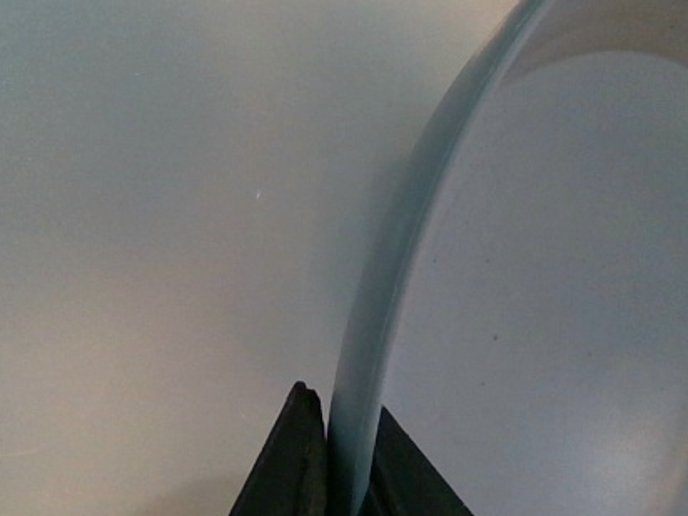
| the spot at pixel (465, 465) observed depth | 130 mm |
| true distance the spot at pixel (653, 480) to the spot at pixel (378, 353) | 123 mm |
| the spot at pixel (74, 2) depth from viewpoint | 345 mm |
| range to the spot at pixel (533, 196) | 134 mm |
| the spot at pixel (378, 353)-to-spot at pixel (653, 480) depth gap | 89 mm |
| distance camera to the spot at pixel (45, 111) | 327 mm |
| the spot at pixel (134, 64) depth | 364 mm |
